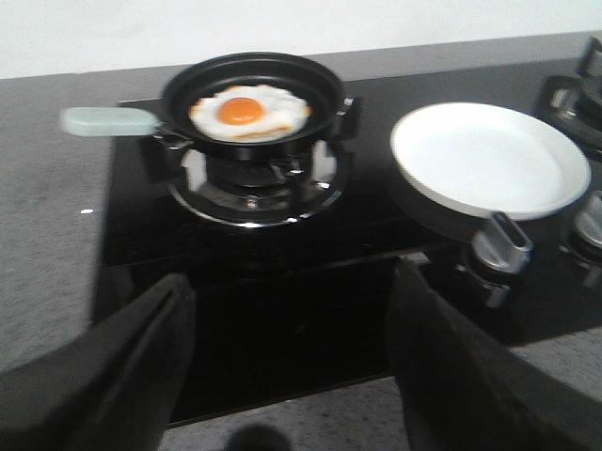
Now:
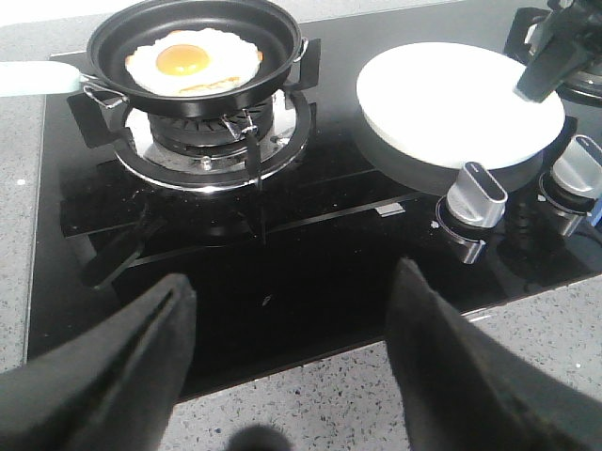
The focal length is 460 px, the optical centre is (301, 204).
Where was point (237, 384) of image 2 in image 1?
[270, 404]
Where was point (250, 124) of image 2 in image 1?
[296, 169]
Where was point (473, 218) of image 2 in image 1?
[497, 263]
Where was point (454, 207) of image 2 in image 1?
[480, 252]
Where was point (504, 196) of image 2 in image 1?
[528, 245]
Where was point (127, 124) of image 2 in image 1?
[185, 164]
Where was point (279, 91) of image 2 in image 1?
[321, 141]
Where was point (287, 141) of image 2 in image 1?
[326, 185]
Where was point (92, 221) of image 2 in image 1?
[149, 247]
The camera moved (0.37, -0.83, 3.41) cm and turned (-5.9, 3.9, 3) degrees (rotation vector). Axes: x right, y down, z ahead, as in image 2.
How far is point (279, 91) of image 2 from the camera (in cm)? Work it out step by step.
In image 1: (321, 141)
Lens distortion: small
With the camera's turn undone = (321, 141) rotated by (5.9, -3.9, -3) degrees = (285, 92)
Parallax in x = 285 - 279 = 6 px, too small to triangulate
Depth by eye: about 44.9 cm
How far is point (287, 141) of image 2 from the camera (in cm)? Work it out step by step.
In image 1: (326, 185)
Lens distortion: small
With the camera's turn undone = (326, 185) rotated by (5.9, -3.9, -3) degrees = (292, 137)
Parallax in x = 292 - 287 = 5 px, too small to triangulate
Depth by eye: about 40.2 cm
